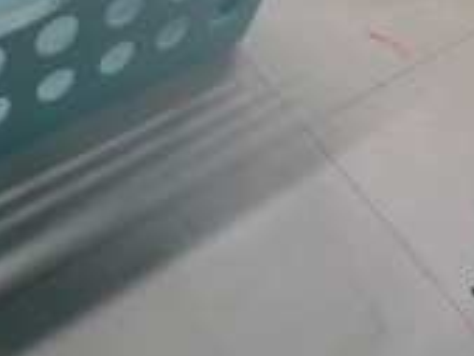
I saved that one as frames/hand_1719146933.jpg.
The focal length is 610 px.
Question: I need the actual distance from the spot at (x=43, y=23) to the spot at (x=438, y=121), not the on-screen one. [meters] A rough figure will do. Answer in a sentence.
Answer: Taking depth into account, the spot at (x=43, y=23) and the spot at (x=438, y=121) are 0.11 m apart.

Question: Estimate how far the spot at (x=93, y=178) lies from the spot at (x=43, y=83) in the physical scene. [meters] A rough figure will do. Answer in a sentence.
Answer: The 3D distance between the spot at (x=43, y=83) and the spot at (x=93, y=178) comes to 0.03 m.

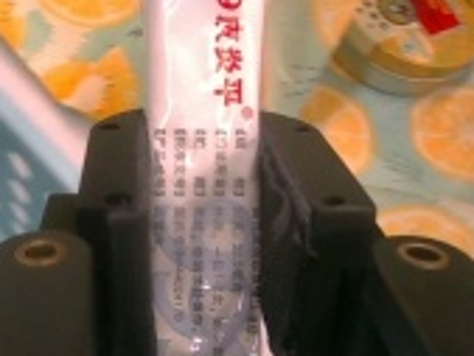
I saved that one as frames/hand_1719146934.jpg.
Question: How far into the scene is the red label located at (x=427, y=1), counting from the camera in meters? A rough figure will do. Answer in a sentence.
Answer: In camera coordinates, the red label located at (x=427, y=1) has a depth of 0.28 m.

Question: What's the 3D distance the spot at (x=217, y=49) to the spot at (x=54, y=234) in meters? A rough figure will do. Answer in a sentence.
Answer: The estimated distance from the spot at (x=54, y=234) to the spot at (x=217, y=49) is 0.03 m.

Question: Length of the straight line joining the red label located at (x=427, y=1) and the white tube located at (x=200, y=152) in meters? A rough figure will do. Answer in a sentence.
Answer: The real-world distance between the red label located at (x=427, y=1) and the white tube located at (x=200, y=152) is approximately 0.23 m.

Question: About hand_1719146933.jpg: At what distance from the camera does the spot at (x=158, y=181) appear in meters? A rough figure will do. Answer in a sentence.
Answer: Along the camera's viewing axis, the spot at (x=158, y=181) is 0.15 m out.

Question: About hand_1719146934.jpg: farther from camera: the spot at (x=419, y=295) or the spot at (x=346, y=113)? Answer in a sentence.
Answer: Given the spot at (x=419, y=295) and the spot at (x=346, y=113), the farther one from the lens is the spot at (x=346, y=113).

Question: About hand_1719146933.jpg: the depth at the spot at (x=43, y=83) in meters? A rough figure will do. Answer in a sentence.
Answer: From where the picture was taken, the spot at (x=43, y=83) is about 0.12 m away.

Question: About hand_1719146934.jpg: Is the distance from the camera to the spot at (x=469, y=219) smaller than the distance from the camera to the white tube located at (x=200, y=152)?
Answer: no

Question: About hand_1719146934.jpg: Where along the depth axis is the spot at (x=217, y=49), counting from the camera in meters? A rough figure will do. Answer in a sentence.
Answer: The spot at (x=217, y=49) appears at a camera distance of 0.09 m.

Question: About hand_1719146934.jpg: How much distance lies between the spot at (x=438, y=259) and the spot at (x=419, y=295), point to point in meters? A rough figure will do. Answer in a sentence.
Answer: The distance from the spot at (x=438, y=259) to the spot at (x=419, y=295) is 0.01 m.

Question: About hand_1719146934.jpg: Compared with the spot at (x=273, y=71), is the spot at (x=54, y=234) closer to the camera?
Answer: yes

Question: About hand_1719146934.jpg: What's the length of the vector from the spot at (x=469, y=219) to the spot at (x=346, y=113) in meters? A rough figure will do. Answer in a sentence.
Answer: The straight-line distance between the spot at (x=469, y=219) and the spot at (x=346, y=113) is 0.08 m.

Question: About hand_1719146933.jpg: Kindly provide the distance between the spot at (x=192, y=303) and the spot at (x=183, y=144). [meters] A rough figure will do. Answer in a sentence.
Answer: In the real scene, the spot at (x=192, y=303) and the spot at (x=183, y=144) are separated by 0.04 m, point to point.

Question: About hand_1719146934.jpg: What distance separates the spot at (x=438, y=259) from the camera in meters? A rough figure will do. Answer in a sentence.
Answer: The distance from the camera to the spot at (x=438, y=259) is 0.08 m.

